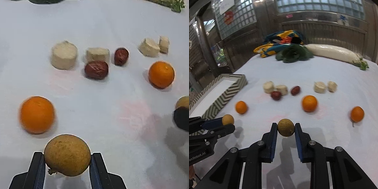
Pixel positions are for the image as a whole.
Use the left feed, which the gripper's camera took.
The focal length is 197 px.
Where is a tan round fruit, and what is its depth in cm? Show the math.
Position in the image: (67, 155)
Edges: (43, 151), (90, 158)
Apparent size = sqrt((90 - 43)^2 + (158 - 151)^2) = 48 px
Actual size: about 2.8 cm
Distance = focal length * actual size / apparent size = 197 * 2.8 / 48 = 11.5 cm
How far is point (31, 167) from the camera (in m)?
0.102
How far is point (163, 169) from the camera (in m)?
0.162
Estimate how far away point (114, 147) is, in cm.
17.3
